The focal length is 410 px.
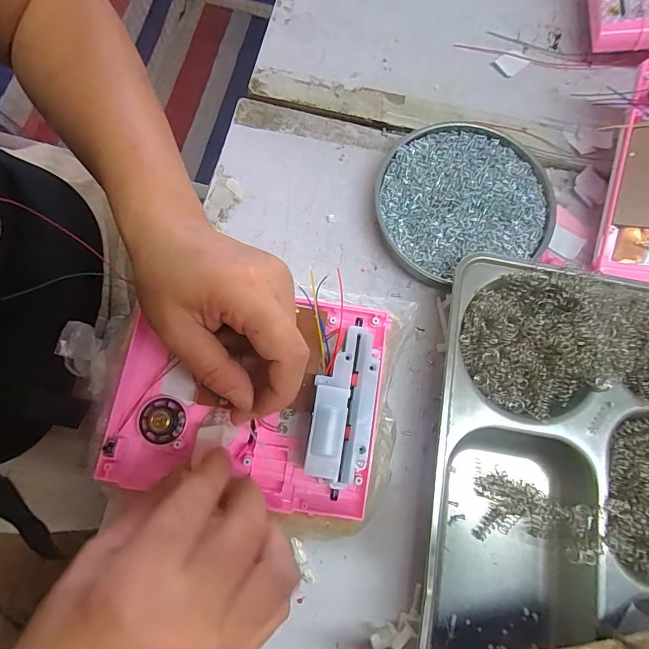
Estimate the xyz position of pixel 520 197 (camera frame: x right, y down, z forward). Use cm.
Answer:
(15.3, -9.9, 31.8)

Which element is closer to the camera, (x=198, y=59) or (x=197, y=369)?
(x=197, y=369)

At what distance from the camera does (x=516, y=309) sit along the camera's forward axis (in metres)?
0.279

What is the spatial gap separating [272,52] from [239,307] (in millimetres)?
277

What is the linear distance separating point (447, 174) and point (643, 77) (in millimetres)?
149

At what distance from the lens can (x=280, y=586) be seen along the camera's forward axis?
0.558 feet

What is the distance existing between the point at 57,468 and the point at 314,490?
24.4cm

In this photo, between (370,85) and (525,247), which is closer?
(525,247)

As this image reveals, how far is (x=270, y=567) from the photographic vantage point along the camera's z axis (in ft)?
0.562

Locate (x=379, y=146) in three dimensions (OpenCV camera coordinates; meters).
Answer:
(0.047, -0.153, 0.350)

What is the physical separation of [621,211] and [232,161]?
1.013 ft

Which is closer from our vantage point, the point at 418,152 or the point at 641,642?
the point at 641,642

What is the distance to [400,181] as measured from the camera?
32.4 cm

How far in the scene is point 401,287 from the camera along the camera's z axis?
0.324m

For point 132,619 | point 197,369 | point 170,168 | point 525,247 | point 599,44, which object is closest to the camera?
point 132,619

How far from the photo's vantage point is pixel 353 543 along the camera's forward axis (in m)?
0.283

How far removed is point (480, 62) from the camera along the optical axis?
36.5 centimetres

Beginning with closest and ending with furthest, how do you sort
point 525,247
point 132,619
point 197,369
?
point 132,619 < point 197,369 < point 525,247

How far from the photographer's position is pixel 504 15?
0.375 metres

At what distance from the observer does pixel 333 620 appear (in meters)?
0.271

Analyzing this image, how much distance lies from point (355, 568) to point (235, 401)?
0.515 feet

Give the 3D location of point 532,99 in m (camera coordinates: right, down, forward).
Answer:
(0.181, -0.197, 0.357)

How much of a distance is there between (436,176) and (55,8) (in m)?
0.276
